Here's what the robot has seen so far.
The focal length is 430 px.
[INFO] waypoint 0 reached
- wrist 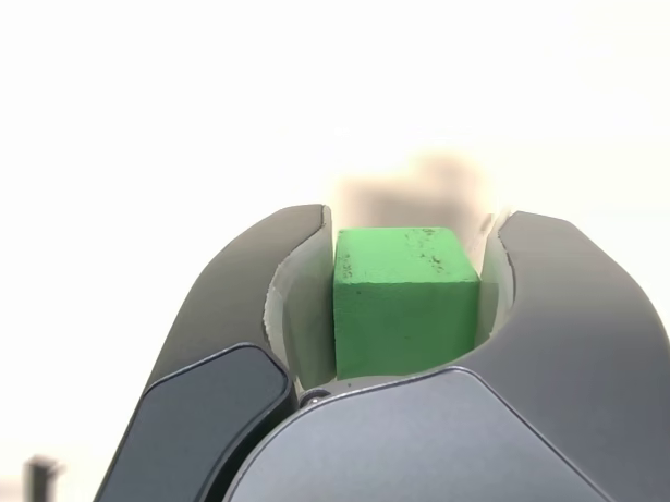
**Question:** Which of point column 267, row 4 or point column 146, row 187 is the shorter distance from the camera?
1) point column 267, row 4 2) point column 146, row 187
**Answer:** 1

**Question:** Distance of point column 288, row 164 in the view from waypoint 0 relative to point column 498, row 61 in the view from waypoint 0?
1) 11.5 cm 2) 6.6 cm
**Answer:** 1

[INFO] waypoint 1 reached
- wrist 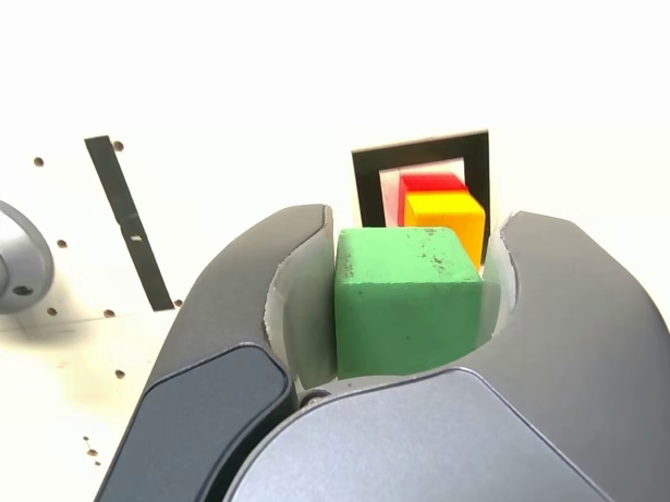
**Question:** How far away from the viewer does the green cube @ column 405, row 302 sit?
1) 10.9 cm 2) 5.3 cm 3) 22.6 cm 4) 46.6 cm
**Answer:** 1

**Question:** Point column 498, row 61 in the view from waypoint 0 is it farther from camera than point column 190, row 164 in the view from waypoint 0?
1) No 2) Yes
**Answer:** 1

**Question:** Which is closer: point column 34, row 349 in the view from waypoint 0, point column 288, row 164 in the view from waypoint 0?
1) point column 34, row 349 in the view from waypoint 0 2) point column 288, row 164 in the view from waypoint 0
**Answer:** 2

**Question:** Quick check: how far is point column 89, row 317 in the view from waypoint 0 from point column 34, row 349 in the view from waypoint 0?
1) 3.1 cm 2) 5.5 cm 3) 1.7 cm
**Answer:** 2

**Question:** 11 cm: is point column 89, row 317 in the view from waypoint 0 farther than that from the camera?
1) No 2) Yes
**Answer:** 2

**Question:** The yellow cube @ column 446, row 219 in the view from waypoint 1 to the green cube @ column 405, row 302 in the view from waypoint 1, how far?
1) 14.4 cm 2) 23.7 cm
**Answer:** 1

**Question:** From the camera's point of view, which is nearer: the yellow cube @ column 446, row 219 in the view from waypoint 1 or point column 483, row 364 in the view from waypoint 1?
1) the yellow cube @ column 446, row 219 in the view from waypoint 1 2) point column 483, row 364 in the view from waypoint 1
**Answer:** 2

